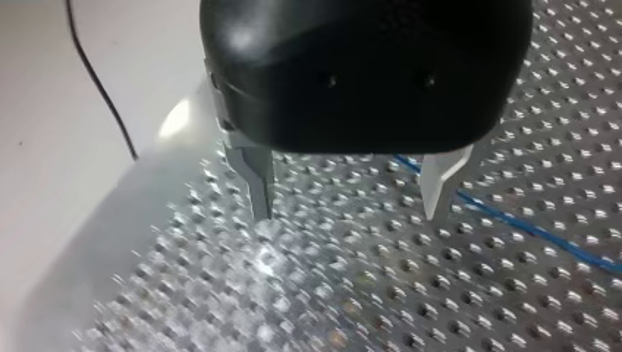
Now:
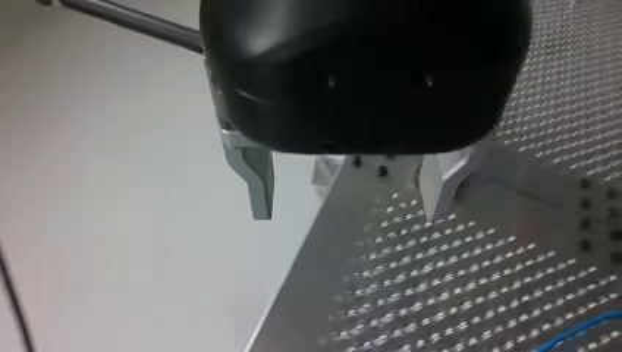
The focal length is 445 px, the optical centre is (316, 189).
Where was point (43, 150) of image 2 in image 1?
out of view
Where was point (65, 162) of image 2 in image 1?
out of view
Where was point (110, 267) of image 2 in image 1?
out of view
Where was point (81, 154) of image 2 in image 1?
out of view
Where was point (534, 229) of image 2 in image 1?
out of view
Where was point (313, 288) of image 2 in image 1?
out of view
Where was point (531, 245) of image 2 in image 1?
out of view
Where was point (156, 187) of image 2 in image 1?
out of view
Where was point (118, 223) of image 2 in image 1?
out of view
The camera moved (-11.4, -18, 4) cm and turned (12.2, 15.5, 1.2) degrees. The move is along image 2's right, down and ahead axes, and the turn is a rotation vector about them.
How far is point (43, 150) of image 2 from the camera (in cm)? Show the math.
In image 1: out of view, so can't triangulate
Estimated depth ≈ 44.6 cm
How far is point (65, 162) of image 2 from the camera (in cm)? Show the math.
In image 1: out of view, so can't triangulate
Estimated depth ≈ 43.9 cm
